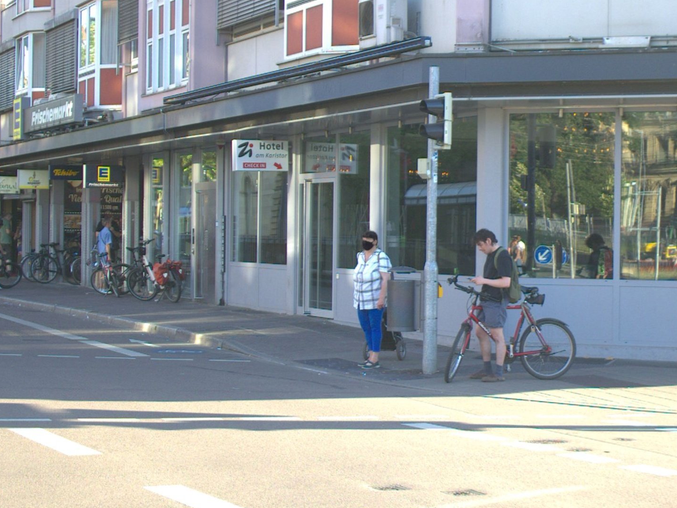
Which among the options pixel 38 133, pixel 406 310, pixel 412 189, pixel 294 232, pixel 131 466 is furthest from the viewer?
pixel 38 133

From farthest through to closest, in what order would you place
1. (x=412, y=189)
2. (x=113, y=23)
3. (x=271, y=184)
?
(x=113, y=23) > (x=271, y=184) > (x=412, y=189)

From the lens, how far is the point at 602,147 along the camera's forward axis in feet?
77.4

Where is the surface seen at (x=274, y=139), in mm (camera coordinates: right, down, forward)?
(-1048, -1849, 26417)

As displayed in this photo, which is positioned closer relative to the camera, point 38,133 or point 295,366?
point 295,366

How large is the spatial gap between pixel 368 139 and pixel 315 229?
1.81 metres

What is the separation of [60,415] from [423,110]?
10438 mm

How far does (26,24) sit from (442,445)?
123 feet

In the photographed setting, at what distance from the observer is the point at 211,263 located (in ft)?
103

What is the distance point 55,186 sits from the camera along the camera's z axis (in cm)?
4379

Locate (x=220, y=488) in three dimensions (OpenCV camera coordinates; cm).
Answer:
(-70, 138, 966)

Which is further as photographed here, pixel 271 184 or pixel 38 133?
pixel 38 133

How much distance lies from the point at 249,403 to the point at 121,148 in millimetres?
21093

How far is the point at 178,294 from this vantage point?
32.4 meters

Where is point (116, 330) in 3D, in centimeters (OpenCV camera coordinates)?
(-329, 113, 2407)

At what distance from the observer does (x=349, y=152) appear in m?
25.0

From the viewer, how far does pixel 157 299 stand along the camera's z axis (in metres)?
30.6

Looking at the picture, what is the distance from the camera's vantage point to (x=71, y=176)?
4219cm

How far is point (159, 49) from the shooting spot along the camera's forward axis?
106ft

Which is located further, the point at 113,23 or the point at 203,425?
the point at 113,23

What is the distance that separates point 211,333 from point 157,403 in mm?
8902

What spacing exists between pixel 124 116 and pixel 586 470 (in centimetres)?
2564

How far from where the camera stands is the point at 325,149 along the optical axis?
2672cm
